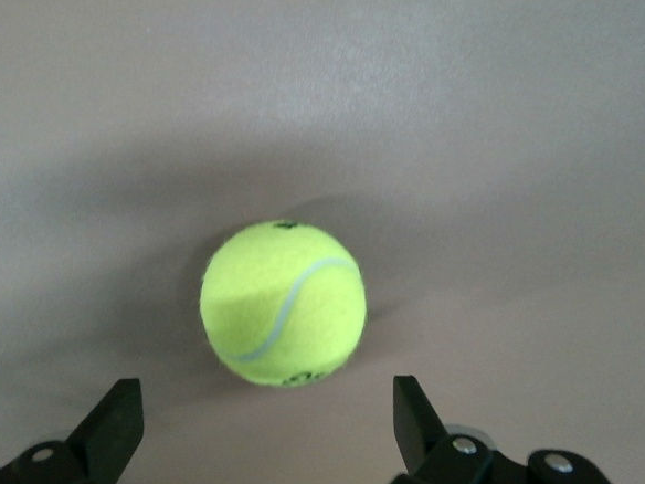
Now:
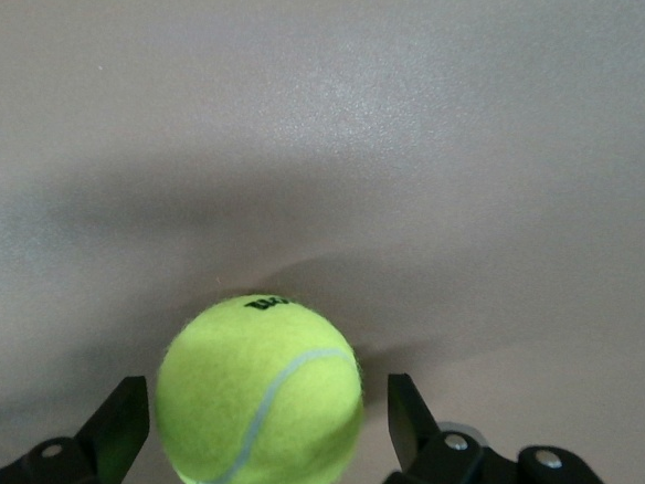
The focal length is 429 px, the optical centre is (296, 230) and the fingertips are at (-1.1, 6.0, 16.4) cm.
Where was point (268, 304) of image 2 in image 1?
[291, 224]
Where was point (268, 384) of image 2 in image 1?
[294, 280]
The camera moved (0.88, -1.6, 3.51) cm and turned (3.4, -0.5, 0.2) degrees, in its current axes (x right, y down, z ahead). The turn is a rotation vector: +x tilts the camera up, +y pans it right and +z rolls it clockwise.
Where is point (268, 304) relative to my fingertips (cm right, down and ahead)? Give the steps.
In image 1: (291, 224)
Lens distortion: small
Corrected for the turn = (291, 224) rotated by (-3.4, 0.5, -0.2) degrees = (295, 249)
Parallax in y = 249 − 304 = -55 px
Pixels from centre = 249 − 230 = 19 px
Depth = (focal length × move down − pixels from centre × move ahead) / parallax = (429 × (-1.6) − 19 × 3.51) / (-55) = (-686.4 − 66.69) / (-55) = -753.09 / (-55) = 13.7 cm
Right of the camera = (x − centre x) × depth / focal length = (268 − 296) × 13.7 / 429 = -0.9 cm
Down from the camera = (y − centre y) × depth / focal length = (304 − 230) × 13.7 / 429 = 2.4 cm
Offset = (right, down, depth) − fingertips = (-0.9, 2.4, 13.7) − (-1.1, 6.0, 16.4) = (0.2, -3.6, -2.7) cm
If I closed now, would that point be between the fingertips? no
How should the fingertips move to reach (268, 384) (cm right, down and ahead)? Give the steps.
In image 1: (294, 280)
Lens distortion: small
Corrected for the turn = (294, 280) rotated by (-3.4, 0.5, -0.2) degrees = (298, 306)
Parallax in y = 306 − 384 = -78 px
Pixels from centre = 306 − 230 = 76 px
Depth = (focal length × move down − pixels from centre × move ahead) / parallax = (429 × (-1.6) − 76 × 3.51) / (-78) = (-686.4 − 266.76) / (-78) = -953.16 / (-78) = 12.2 cm
Right of the camera = (x − centre x) × depth / focal length = (268 − 296) × 12.2 / 429 = -0.8 cm
Down from the camera = (y − centre y) × depth / focal length = (384 − 230) × 12.2 / 429 = 4.4 cm
Offset = (right, down, depth) − fingertips = (-0.8, 4.4, 12.2) − (-1.1, 6.0, 16.4) = (0.3, -1.6, -4.2) cm
If I closed now, would that point be between the fingertips? no
